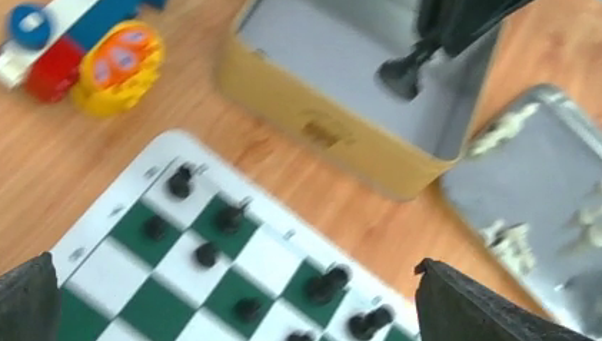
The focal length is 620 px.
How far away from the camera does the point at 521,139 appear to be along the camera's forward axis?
0.54 metres

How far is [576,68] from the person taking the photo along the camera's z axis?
62.2 centimetres

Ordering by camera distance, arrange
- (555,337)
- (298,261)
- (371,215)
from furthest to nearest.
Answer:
(371,215) > (298,261) > (555,337)

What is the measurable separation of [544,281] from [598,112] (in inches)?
7.97

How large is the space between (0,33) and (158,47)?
0.11 meters

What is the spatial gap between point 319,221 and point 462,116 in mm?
140

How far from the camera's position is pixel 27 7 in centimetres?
36.0

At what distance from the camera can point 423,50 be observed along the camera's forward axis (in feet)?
0.85

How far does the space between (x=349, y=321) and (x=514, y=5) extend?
23.0cm

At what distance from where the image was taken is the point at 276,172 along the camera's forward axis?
445 millimetres

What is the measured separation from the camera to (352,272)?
429mm

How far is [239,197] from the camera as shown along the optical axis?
42.5 centimetres

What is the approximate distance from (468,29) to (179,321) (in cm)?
23.5

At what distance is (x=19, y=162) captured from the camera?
0.38 metres

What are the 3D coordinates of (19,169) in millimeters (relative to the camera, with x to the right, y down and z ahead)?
(-179, -1, 377)

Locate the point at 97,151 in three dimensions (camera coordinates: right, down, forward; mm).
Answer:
(-136, -13, 402)

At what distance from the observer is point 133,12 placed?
41.9cm

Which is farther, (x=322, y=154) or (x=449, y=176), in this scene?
(x=449, y=176)

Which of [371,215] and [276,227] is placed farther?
[371,215]

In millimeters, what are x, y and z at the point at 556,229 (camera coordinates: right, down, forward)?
(203, 48, 513)

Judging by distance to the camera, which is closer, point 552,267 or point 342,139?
point 342,139

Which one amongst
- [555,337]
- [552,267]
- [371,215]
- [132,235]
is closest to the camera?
[555,337]

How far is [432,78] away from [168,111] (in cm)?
23.2
